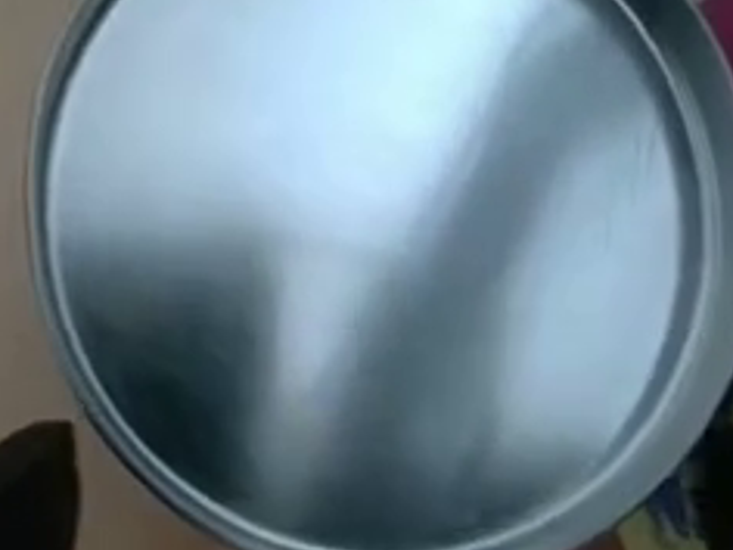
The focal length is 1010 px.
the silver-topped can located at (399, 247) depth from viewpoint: 11cm
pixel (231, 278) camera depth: 11cm
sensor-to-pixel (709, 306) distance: 11cm
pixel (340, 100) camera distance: 11cm
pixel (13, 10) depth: 18cm
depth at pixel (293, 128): 11cm
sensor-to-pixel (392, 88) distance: 11cm
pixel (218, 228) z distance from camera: 11cm
